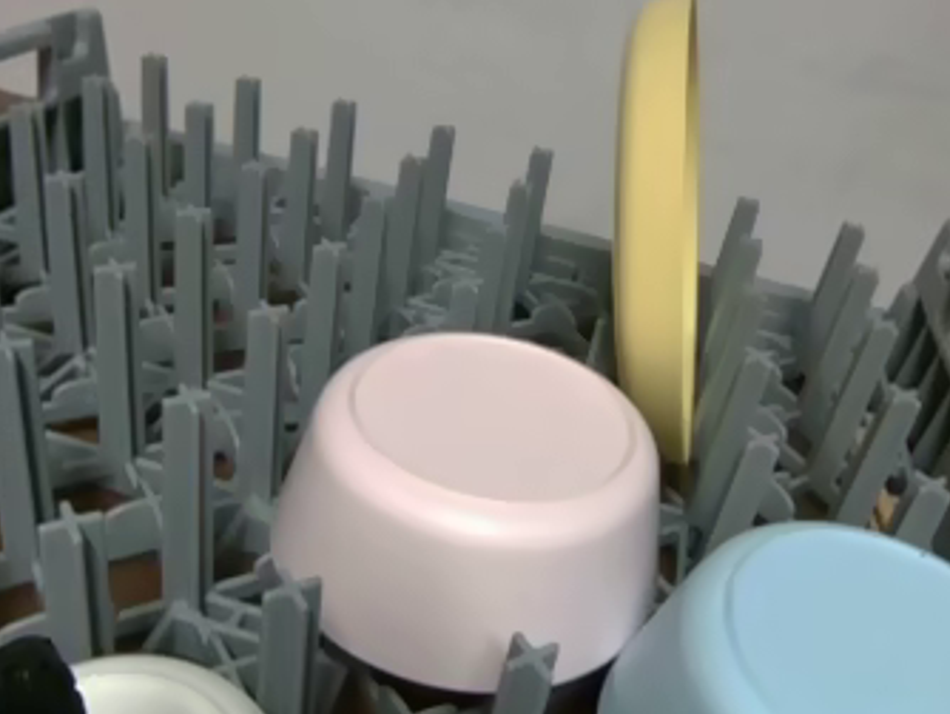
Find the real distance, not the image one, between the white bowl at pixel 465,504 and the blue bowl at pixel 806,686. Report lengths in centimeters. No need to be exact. 9 centimetres
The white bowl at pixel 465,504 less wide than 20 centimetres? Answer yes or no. Yes
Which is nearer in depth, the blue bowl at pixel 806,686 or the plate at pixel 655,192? The blue bowl
